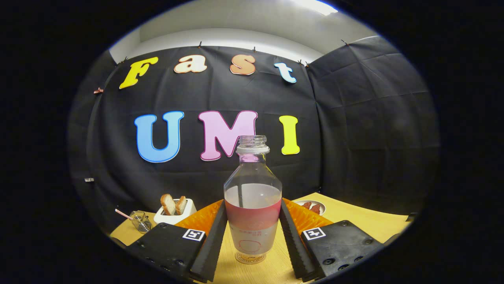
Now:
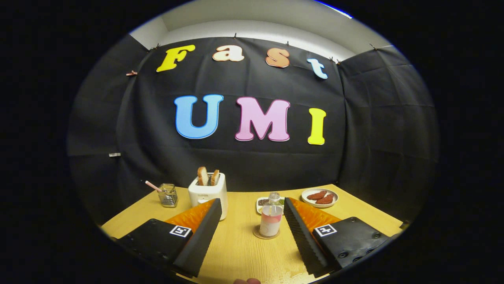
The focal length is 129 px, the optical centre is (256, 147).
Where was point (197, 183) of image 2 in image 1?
[163, 212]
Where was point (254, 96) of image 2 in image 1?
[218, 109]
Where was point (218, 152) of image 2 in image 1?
[184, 175]
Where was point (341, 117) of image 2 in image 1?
[315, 121]
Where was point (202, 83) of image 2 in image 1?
[162, 99]
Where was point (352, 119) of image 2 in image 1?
[326, 122]
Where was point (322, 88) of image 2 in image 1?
[291, 93]
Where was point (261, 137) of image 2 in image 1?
[229, 154]
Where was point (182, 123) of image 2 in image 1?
[144, 146]
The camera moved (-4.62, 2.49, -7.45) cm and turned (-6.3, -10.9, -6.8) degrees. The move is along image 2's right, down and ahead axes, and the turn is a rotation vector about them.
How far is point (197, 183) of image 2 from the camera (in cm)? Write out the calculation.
Match in image 1: (163, 212)
Lens distortion: too large to triangulate
Depth ~ 43.6 cm
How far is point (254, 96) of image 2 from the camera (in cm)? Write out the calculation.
Match in image 1: (218, 109)
Lens distortion: too large to triangulate
Depth ~ 75.4 cm
